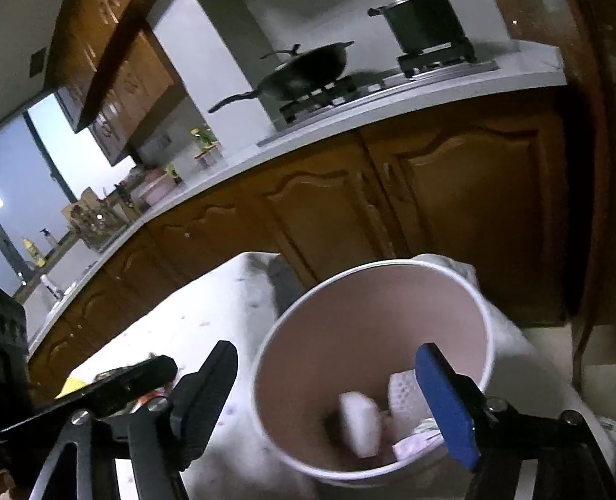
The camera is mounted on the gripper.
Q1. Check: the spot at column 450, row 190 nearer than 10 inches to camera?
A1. nope

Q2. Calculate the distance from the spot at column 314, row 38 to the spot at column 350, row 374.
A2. 47.0 inches

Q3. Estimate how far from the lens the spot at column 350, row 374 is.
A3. 12.3 inches

